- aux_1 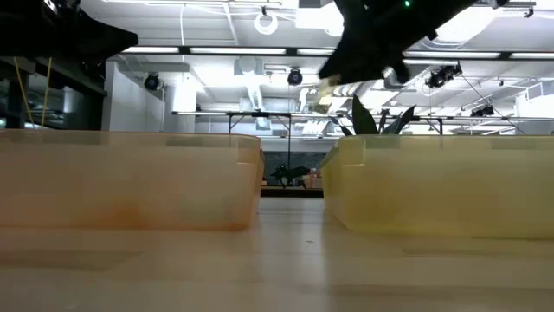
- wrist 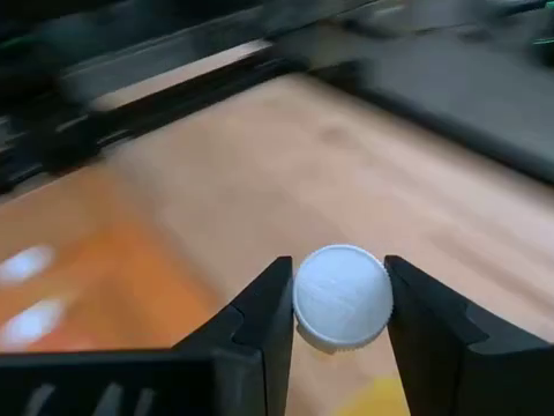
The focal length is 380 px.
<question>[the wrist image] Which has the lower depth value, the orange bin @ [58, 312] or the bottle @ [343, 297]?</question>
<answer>the bottle</answer>
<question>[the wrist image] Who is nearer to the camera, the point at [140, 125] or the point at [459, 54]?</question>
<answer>the point at [140, 125]</answer>
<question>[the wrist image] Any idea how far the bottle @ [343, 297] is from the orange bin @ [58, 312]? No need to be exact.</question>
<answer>roughly 34 centimeters</answer>
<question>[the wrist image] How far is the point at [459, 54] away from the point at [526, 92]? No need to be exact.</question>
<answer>roughly 55 centimeters</answer>
